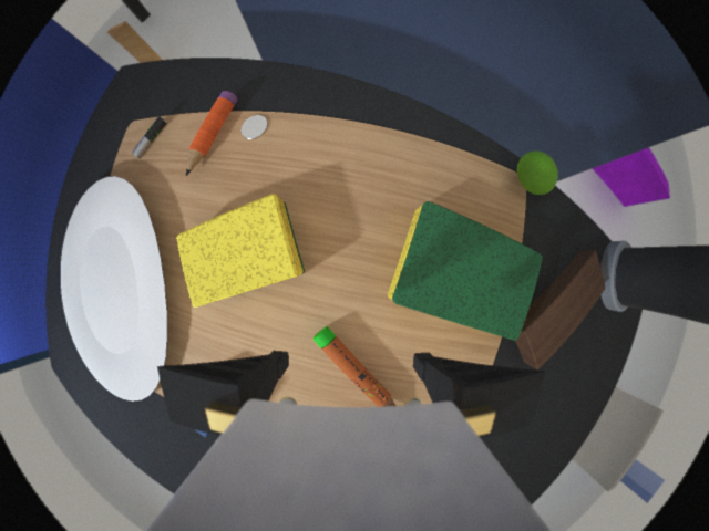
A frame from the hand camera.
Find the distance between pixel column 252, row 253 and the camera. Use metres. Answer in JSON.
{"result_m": 0.155}
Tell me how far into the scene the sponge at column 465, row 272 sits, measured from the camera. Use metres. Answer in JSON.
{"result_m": 0.156}
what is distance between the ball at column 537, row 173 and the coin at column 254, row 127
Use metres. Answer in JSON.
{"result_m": 0.243}
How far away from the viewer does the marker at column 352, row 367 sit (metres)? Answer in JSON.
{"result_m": 0.169}
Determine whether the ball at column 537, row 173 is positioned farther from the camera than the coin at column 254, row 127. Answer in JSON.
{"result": false}
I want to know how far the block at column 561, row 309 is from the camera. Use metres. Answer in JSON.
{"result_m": 0.161}
